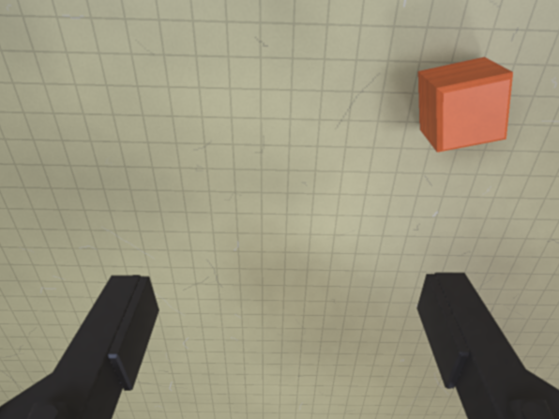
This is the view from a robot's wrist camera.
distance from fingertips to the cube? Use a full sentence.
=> The gap between the jaw tips and the cube is about 3.0 inches.
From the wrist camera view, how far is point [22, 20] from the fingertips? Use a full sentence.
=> The gap between the jaw tips and point [22, 20] is about 4.7 inches.
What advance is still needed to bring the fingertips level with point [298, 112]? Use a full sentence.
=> The forward distance from the fingertips along the tool axis to point [298, 112] is 2.3 inches.
